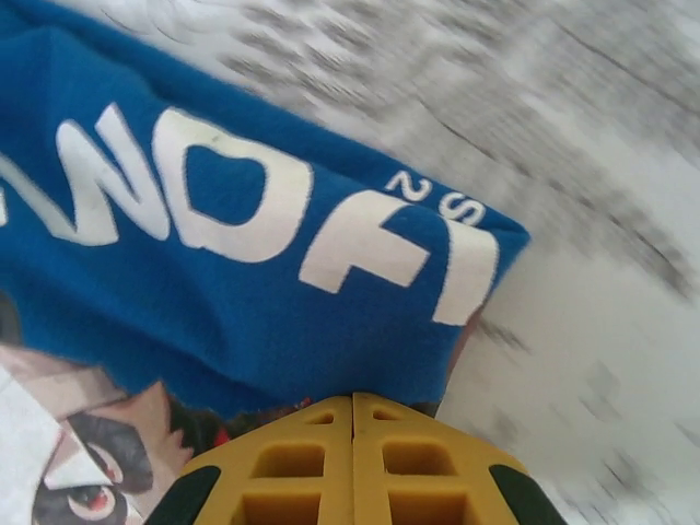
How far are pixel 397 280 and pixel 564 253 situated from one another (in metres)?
0.031

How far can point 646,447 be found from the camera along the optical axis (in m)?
0.080

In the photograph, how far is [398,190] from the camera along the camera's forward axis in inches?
3.20

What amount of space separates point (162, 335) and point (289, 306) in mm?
30

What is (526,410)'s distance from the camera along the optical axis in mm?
86

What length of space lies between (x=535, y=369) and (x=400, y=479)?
0.038 m

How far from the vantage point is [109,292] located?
0.092 m

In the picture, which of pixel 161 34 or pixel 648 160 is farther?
pixel 161 34

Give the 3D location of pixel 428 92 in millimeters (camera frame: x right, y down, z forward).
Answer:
(14, -31, 80)

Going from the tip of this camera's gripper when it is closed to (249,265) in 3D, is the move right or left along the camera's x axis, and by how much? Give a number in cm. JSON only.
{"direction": "left", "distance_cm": 2.0}

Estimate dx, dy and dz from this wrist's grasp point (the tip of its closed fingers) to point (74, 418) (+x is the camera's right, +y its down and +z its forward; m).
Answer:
(-0.062, 0.001, 0.002)

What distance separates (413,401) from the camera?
0.280ft

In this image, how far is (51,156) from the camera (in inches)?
3.55

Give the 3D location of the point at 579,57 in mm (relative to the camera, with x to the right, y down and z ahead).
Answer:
(38, -34, 72)

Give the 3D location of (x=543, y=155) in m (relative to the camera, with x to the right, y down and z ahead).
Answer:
(0.034, -0.019, 0.076)

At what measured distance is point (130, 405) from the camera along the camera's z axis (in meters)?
0.094

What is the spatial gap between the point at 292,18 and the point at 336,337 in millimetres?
63

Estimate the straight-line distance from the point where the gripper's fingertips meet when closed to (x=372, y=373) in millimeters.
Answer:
15

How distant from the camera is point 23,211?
0.305ft

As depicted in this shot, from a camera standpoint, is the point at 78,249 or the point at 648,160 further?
the point at 78,249

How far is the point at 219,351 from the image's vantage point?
8.9 cm

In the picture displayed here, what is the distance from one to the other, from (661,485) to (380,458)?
0.058 meters

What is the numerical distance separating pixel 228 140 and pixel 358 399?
0.187 feet
